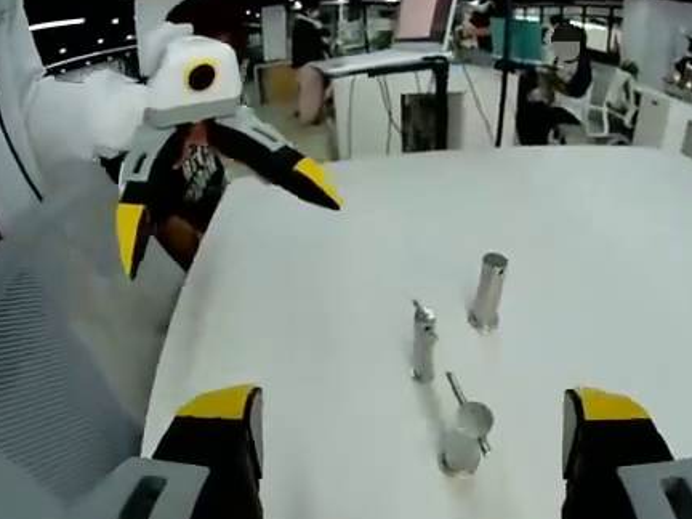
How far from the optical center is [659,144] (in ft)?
6.41

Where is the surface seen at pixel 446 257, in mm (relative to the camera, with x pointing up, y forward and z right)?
(2, 344, 104)

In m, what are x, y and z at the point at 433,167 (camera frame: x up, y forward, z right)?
(0.154, 0.540, 0.144)

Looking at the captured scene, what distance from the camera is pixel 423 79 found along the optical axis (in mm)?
1817

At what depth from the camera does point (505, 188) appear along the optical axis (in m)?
0.46

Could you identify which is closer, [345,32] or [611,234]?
[611,234]

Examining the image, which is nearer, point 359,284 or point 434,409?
point 434,409

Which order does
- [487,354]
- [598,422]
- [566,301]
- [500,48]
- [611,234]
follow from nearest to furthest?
[598,422] < [487,354] < [566,301] < [611,234] < [500,48]

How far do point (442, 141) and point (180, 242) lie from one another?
73.0 centimetres

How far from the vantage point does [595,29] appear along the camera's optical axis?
339.9cm

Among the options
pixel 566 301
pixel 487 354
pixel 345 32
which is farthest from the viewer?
pixel 345 32

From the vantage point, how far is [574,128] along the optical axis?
1873 mm

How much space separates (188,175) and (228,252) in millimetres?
494

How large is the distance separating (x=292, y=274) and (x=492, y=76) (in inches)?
82.25

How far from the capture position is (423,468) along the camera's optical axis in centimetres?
17.7

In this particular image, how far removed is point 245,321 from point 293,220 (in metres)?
0.18

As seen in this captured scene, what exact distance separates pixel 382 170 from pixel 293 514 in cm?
49.6

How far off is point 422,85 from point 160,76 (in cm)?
198.0

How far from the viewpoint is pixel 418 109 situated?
243.5 centimetres

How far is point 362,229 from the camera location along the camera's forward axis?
405mm

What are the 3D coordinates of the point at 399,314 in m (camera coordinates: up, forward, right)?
(-0.048, 0.287, 0.045)

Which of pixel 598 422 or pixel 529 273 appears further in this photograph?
pixel 529 273

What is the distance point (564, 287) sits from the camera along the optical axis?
0.921 feet
